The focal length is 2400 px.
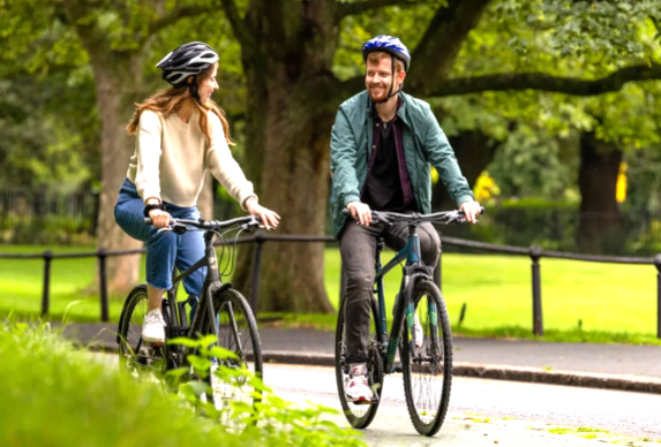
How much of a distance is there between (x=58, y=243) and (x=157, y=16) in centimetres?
4132

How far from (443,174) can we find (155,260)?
1582 mm

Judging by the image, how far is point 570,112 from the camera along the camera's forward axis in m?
47.1

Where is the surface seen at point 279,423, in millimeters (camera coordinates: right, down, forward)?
(-187, 739, 8867)

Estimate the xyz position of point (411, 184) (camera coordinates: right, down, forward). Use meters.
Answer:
(0.42, -0.20, 12.62)

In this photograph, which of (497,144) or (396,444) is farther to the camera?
(497,144)

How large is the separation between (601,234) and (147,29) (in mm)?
36427

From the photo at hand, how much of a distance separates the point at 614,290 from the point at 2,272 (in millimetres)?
17336

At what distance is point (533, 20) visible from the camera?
24.8m

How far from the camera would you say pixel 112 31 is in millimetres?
39634

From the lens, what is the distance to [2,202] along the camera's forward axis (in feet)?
260

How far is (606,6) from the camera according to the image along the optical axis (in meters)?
24.8

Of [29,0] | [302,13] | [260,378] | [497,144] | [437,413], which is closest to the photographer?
[260,378]

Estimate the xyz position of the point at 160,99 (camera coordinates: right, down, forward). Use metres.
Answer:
(-0.85, -0.62, 12.04)

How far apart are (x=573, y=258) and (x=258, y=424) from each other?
16121 millimetres

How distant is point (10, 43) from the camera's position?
41.1 meters

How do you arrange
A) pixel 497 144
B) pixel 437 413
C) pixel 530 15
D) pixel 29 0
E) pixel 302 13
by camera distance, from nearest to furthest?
1. pixel 437 413
2. pixel 530 15
3. pixel 302 13
4. pixel 29 0
5. pixel 497 144

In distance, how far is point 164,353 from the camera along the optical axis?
12.5 m

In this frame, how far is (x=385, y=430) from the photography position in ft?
41.8

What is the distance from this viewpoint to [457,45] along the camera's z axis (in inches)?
1134

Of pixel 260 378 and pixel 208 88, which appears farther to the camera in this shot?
pixel 208 88

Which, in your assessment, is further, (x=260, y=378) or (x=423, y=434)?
(x=423, y=434)

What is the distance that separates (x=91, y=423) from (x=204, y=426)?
1.88m
